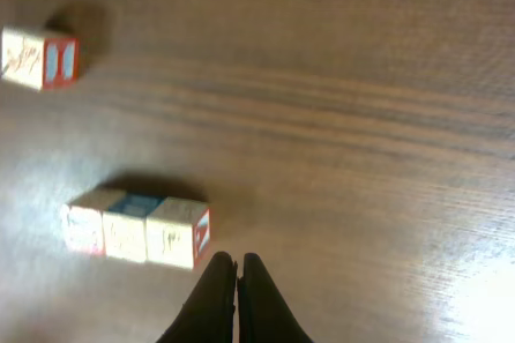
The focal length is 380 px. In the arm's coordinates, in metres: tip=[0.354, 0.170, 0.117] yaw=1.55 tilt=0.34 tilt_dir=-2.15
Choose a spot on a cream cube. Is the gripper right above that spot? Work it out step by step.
Cream cube: pixel (177, 225)
Spot straight below the gripper: (300, 141)
Gap right in the image ≈ -0.065 m
Gap up in the image ≈ -0.048 m
Image right, in the arm's axes = (cos(yaw), sin(yaw)) = (cos(1.55), sin(1.55)) = (0.021, 1.000)
Image up, in the arm's axes = (-sin(yaw), cos(yaw)) = (-1.000, 0.021)
Move = gap right × image right + gap up × image up = -0.065 × (0.021, 1.000) + (-0.048) × (-1.000, 0.021) = (0.047, -0.066) m
New position = tip + move = (0.354, 0.170) + (0.047, -0.066) = (0.401, 0.104) m
Length of the move = √(0.047² + (-0.066)²) = 0.081 m
Lined up (within 0.02 m)? 0.081 ≥ 0.02, so no
